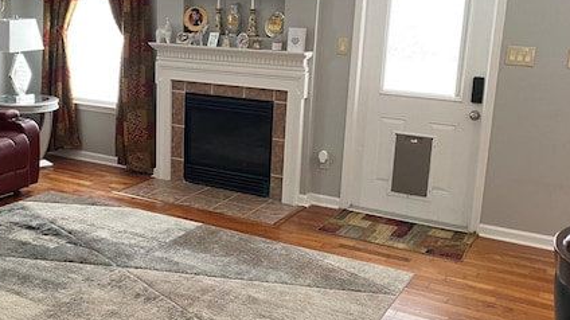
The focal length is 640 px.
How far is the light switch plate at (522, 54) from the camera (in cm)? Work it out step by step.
Edge pixels: (505, 56), (535, 56)
Physical size: about 19.8 cm
Size in pixels = 535 - 505 = 30 px
Depth = focal length * physical size / size in pixels = 640 * 19.8 / 30 = 422.4 cm
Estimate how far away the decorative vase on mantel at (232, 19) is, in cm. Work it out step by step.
Edge pixels: (232, 3), (232, 35)
Physical size: about 25.6 cm
Size in pixels = 35 - 3 = 32 px
Depth = focal length * physical size / size in pixels = 640 * 25.6 / 32 = 512.0 cm
